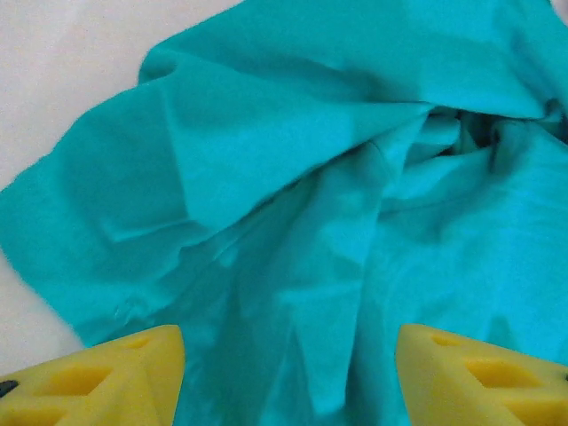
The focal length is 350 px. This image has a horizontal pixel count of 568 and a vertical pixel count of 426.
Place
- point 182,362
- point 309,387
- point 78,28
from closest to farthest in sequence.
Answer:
point 182,362 < point 309,387 < point 78,28

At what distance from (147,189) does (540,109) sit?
16.2 centimetres

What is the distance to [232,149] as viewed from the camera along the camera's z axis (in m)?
0.110

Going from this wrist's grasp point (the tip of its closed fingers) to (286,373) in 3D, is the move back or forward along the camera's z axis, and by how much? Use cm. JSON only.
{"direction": "forward", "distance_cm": 1.9}

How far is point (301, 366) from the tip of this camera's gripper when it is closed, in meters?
0.026

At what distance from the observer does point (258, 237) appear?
127 millimetres

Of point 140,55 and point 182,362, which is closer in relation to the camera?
point 182,362

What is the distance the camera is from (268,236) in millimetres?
126

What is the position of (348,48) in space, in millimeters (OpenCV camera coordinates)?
(22, -57, 121)

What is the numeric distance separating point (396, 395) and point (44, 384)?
4.28 inches

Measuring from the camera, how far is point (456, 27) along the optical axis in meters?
0.136

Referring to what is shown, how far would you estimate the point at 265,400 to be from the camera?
0.360 ft

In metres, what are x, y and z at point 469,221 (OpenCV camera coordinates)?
(0.078, 0.004, 0.146)

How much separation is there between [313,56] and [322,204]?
0.168 ft

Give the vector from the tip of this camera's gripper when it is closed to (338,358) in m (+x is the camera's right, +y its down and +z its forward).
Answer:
(0.017, 0.015, 0.025)

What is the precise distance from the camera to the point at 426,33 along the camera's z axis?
0.131 m

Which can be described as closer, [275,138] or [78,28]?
[275,138]

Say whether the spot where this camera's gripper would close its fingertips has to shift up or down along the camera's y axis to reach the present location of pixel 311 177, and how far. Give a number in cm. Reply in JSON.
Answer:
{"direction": "up", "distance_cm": 4.8}

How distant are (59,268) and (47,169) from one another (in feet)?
0.103

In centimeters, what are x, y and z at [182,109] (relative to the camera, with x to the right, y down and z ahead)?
(-3.2, -3.2, 10.9)

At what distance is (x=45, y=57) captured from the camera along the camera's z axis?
0.133 metres

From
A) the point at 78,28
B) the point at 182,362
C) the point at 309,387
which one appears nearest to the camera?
the point at 182,362

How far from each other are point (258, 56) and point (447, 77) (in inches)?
2.76

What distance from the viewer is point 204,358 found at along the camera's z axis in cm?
11.6

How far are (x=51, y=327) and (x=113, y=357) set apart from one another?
6.0 centimetres

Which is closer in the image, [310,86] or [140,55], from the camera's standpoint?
[310,86]

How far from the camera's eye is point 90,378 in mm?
73
